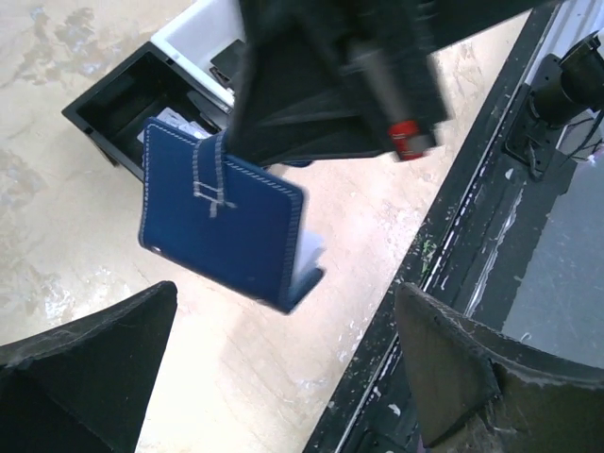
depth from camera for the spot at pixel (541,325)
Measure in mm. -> 467 mm
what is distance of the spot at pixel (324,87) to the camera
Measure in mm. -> 132 mm
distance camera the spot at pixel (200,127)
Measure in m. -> 0.445 m
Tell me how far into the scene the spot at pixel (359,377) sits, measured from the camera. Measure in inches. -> 16.7 in
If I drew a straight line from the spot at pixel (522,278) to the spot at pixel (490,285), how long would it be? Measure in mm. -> 49 mm
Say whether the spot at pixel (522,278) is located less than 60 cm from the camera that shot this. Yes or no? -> yes
